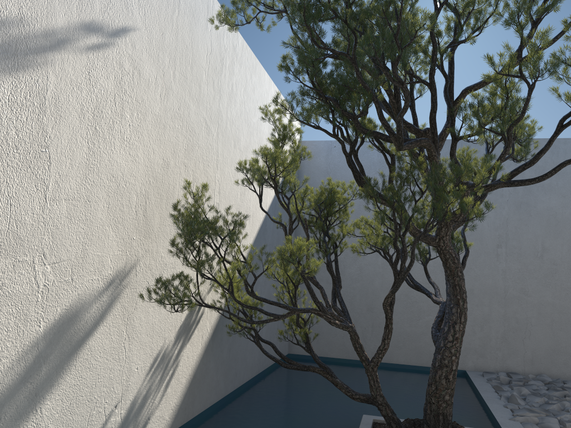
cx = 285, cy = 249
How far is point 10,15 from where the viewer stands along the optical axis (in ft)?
5.78

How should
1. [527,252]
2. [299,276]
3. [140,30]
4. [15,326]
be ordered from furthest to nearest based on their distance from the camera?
[527,252], [299,276], [140,30], [15,326]

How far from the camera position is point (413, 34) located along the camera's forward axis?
8.73 feet

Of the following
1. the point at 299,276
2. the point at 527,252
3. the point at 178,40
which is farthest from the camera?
the point at 527,252

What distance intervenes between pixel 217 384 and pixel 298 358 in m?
2.49

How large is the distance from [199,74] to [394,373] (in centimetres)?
392

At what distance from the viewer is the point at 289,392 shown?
4521mm

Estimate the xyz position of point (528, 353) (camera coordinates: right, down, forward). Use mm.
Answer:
(2789, 1191, 5652)

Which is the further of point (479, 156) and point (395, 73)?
point (479, 156)

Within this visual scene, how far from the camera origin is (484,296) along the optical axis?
5796 mm

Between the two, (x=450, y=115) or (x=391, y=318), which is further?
(x=391, y=318)

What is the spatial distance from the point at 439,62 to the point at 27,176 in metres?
2.00

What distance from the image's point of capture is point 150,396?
2872 millimetres

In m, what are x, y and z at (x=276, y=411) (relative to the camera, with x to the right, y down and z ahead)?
(-0.07, 1.28, 3.90)

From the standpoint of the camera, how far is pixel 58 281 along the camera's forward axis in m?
2.06

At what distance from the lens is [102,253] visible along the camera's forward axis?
92.9 inches

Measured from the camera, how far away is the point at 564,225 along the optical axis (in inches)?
222

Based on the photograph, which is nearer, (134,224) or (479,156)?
(134,224)

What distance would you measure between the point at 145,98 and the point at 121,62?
0.26 m

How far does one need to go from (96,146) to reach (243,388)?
293 cm

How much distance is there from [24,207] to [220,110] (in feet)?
6.96

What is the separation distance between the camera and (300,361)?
238 inches

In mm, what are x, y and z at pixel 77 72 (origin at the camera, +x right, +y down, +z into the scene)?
(-896, -764, 2128)
